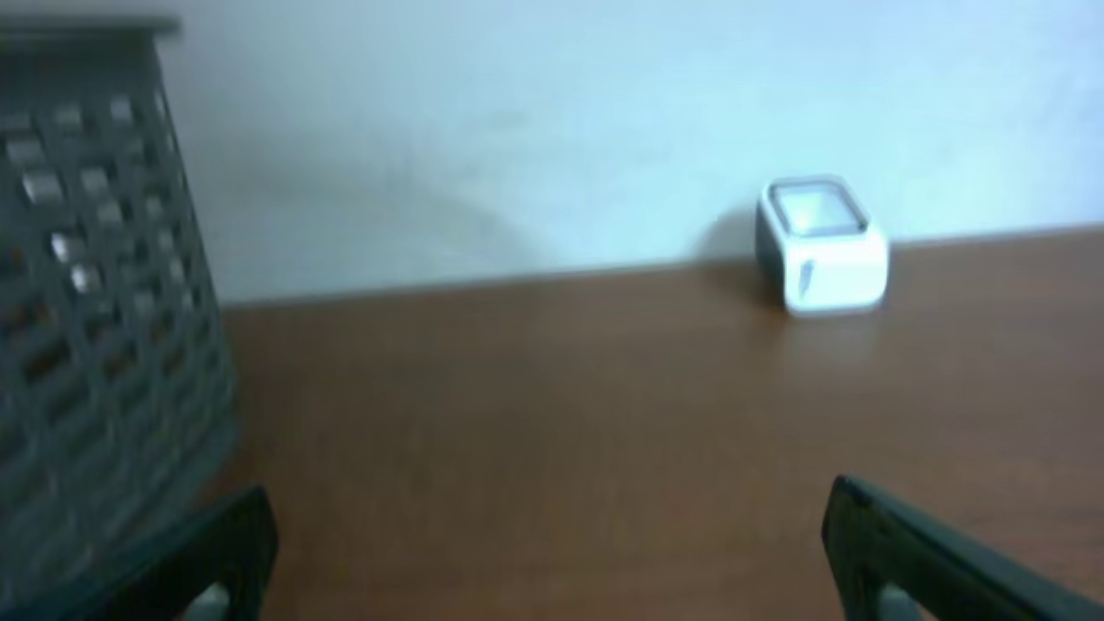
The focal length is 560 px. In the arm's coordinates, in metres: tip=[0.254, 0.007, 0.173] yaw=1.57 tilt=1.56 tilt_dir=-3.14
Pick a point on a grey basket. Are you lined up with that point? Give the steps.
Grey basket: pixel (116, 371)
Going straight down, the gripper lands: below the image
Error right in the image ≈ -0.241 m
Error up in the image ≈ 0.178 m
Image right, in the arm's axes = (cos(yaw), sin(yaw)) = (cos(1.57), sin(1.57)) = (0.001, 1.000)
Image up, in the arm's axes = (-sin(yaw), cos(yaw)) = (-1.000, 0.001)
Move = error right × image right + error up × image up = -0.241 × (0.001, 1.000) + 0.178 × (-1.000, 0.001) = (-0.178, -0.241) m
Target = tip + move = (0.254, 0.007) + (-0.178, -0.241) = (0.076, -0.234) m
Length of the move = √((-0.178)² + (-0.241)²) = 0.300 m
Lined up (within 0.02 m)? 0.300 ≥ 0.02, so no
